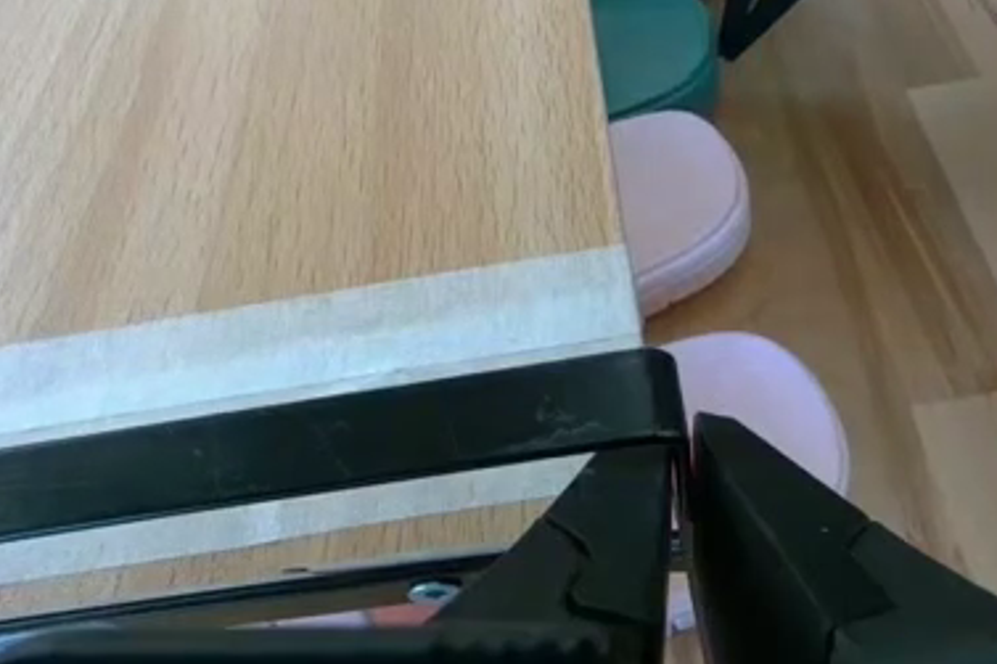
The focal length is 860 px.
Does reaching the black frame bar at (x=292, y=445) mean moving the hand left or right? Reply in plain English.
To reach the black frame bar at (x=292, y=445), the hand has to go left.

